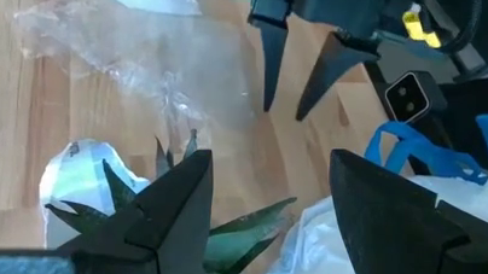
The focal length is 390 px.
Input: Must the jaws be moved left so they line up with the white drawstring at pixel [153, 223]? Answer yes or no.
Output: I'd need a view that shows the white drawstring, and this one doesn't.
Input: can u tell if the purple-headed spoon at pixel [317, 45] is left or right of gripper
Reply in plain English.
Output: I don't see the purple-headed spoon anywhere in the frame.
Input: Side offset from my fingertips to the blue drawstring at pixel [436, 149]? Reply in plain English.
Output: Close to 177 mm to the right.
